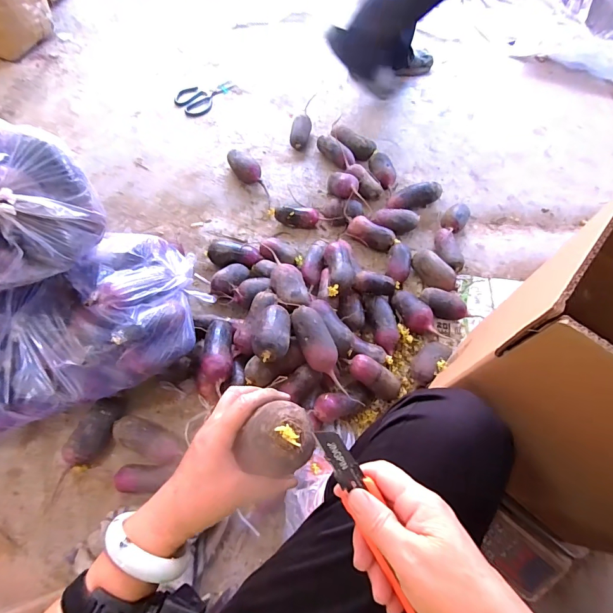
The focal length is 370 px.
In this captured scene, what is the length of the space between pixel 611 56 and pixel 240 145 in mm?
1220

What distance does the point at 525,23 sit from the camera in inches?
53.54

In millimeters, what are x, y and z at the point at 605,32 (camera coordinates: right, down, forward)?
(1137, -1043, 1421)

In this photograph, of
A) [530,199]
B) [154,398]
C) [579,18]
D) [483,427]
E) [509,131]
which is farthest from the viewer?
[579,18]

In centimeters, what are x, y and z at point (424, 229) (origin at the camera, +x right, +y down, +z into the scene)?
(30.8, -20.1, 97.3)

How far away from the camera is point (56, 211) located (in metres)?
0.515

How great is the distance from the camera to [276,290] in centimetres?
77.4

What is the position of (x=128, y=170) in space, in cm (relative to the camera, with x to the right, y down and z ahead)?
(-49.6, -37.8, 103.8)

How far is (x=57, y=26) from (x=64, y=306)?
4.118 feet

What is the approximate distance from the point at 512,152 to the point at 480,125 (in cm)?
12.8

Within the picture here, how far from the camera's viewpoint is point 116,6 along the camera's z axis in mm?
1396

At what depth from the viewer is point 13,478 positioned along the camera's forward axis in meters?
0.705

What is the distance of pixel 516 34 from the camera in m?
1.312

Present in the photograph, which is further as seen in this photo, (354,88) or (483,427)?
(354,88)

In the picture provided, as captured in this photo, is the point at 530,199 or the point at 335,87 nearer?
the point at 530,199

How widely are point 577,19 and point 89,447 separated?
203.1 centimetres

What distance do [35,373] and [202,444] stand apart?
18.31 inches

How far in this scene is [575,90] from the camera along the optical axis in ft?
4.080

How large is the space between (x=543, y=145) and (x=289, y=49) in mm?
879

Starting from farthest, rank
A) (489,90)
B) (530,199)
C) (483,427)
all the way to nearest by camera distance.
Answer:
1. (489,90)
2. (530,199)
3. (483,427)

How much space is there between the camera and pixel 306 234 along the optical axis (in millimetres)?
962

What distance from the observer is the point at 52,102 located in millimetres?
1163

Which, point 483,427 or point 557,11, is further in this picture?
point 557,11
